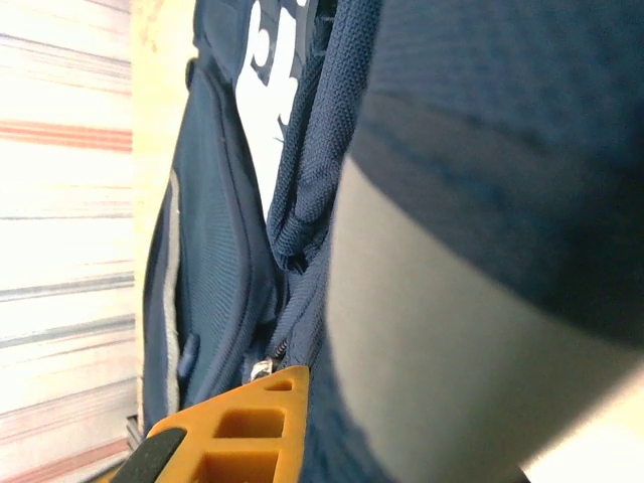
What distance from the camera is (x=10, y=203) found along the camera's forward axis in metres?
0.51

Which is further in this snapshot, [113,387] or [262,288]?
[113,387]

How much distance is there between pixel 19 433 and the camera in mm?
571

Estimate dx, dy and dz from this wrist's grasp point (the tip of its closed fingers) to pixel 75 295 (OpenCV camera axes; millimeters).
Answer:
(-371, 46, 488)

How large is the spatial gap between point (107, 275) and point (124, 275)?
2.5cm

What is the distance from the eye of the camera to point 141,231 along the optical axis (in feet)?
1.87

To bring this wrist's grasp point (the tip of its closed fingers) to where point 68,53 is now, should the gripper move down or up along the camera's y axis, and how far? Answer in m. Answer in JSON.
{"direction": "up", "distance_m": 0.287}

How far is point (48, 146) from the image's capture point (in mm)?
530

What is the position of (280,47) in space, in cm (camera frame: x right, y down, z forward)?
(-1.9, -8.4, 17.0)

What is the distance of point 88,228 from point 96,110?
17.2 centimetres

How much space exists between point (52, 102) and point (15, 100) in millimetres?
40

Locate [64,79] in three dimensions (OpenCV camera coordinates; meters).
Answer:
(-0.351, -0.217, 0.527)

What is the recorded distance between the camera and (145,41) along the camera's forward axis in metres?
0.51

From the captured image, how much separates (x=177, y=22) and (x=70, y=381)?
0.54 m

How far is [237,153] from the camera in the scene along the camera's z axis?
20.8cm

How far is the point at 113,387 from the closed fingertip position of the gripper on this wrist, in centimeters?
68.7

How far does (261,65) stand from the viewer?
7.51 inches

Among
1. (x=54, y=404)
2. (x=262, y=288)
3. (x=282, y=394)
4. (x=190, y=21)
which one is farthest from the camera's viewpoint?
(x=54, y=404)

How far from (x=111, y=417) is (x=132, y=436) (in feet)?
0.20

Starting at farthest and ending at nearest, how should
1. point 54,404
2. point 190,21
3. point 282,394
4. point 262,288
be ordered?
1. point 54,404
2. point 190,21
3. point 262,288
4. point 282,394

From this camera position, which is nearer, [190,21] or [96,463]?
[190,21]

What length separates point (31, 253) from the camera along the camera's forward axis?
53.7 centimetres

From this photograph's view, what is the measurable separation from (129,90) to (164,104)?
0.16 m

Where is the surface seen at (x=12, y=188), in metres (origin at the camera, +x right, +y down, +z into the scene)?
(-0.409, -0.068, 0.511)

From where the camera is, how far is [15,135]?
504 mm

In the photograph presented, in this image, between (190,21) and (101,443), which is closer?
(190,21)
